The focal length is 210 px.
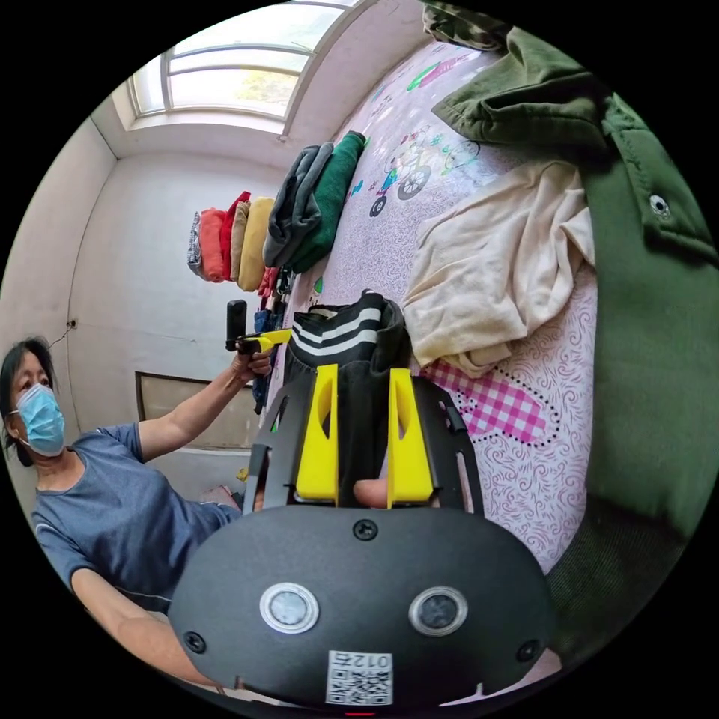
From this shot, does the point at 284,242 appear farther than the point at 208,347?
No

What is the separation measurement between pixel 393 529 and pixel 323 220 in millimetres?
538

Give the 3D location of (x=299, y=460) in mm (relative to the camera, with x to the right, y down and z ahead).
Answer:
(-21, 33, 69)

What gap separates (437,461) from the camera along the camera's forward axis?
0.220 feet

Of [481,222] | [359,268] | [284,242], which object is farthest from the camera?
[284,242]

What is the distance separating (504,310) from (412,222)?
179 millimetres

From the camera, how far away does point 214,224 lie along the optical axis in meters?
0.678

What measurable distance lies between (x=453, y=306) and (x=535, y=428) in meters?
0.089

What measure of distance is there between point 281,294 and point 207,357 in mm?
1850

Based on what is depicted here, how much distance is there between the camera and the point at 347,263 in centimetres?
35.9

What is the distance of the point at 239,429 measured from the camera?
8.358 ft

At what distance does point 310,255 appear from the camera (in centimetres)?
51.0

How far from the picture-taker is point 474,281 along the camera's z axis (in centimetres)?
11.3

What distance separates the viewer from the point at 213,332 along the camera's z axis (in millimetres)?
2049

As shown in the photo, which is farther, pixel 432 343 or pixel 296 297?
pixel 296 297

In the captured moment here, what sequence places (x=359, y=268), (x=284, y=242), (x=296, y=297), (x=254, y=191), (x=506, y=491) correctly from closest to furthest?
(x=506, y=491)
(x=359, y=268)
(x=284, y=242)
(x=296, y=297)
(x=254, y=191)

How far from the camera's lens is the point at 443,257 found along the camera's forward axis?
0.145 meters

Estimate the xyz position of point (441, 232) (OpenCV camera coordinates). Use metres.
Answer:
(0.071, -0.114, 0.149)

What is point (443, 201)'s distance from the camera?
0.544 feet

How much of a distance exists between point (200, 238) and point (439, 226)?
1022 millimetres

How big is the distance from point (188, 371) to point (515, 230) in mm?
2869

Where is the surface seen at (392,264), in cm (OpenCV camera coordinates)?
(4.2, -12.2, 23.2)
